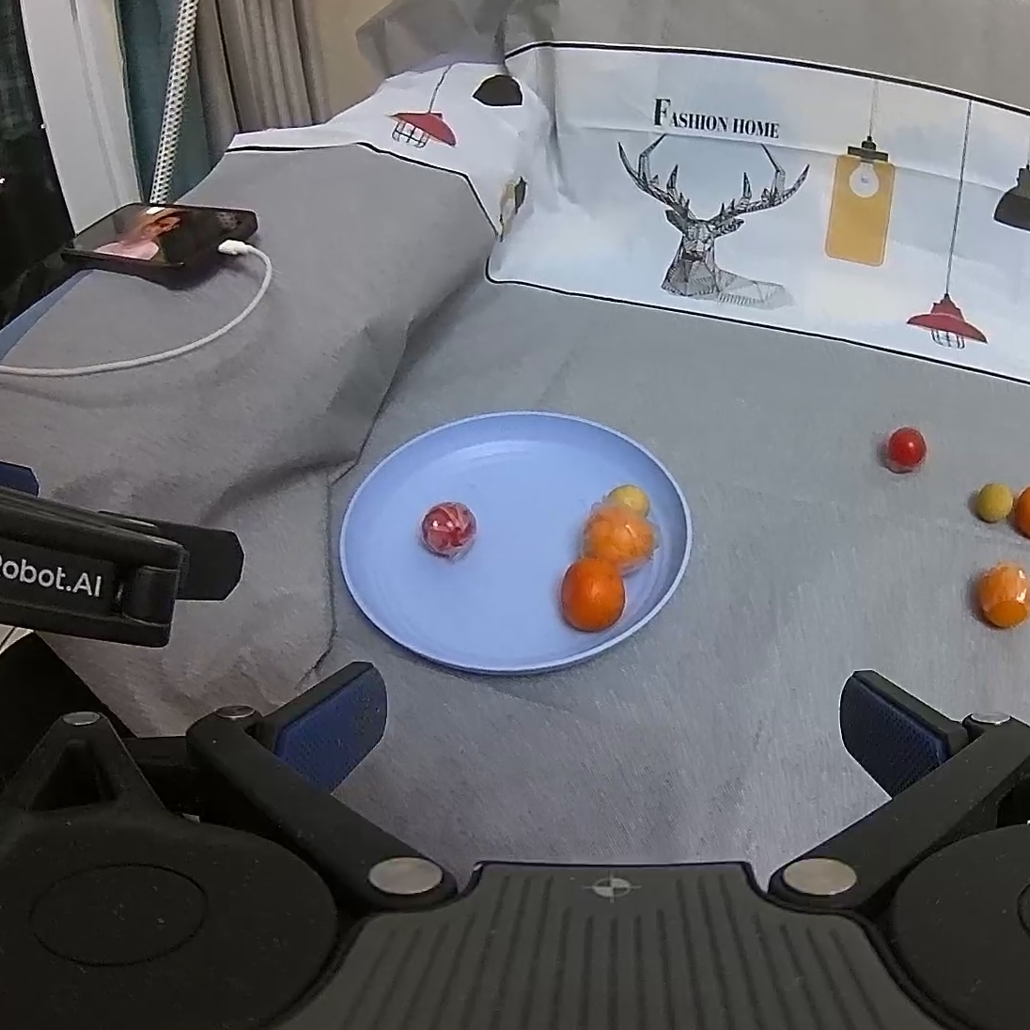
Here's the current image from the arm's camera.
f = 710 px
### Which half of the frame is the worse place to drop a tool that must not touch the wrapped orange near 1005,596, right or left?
right

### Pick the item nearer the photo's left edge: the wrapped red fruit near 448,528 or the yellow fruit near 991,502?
the wrapped red fruit

